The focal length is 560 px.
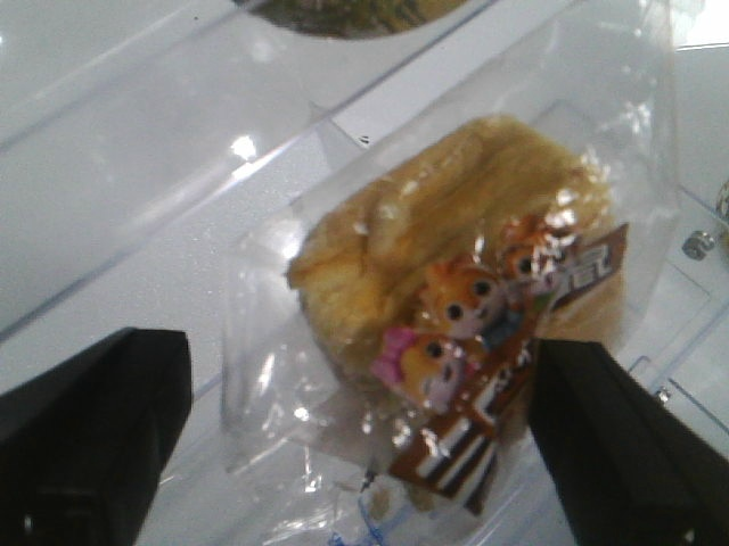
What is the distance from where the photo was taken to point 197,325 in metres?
0.285

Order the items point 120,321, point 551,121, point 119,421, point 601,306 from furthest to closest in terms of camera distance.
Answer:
point 551,121
point 120,321
point 601,306
point 119,421

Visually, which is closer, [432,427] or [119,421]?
[119,421]

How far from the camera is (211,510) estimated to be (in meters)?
0.245

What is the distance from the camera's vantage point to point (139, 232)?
0.311 metres

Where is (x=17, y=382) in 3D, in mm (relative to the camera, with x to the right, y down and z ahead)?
(-170, 66, 275)

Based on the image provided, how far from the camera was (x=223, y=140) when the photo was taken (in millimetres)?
339

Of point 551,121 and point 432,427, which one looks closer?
point 432,427

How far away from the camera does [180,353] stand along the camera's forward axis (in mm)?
100

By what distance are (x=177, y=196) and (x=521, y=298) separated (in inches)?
9.80

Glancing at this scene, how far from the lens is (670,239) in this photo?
0.301 metres

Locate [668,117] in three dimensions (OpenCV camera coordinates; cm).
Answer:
(18.1, -7.8, 33.7)

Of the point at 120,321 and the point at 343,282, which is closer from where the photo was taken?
the point at 343,282

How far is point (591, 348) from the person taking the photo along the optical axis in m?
0.104

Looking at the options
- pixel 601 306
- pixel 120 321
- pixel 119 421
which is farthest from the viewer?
pixel 120 321

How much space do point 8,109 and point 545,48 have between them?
346 millimetres

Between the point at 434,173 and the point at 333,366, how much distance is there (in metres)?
0.061

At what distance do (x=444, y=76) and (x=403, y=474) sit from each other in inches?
11.38

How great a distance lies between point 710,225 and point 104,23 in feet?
1.326

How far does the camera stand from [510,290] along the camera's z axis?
12.1 centimetres

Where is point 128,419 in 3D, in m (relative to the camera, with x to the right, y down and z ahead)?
(-0.034, 0.024, 0.080)

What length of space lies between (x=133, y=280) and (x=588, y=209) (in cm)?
24.1

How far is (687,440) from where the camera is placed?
79 millimetres
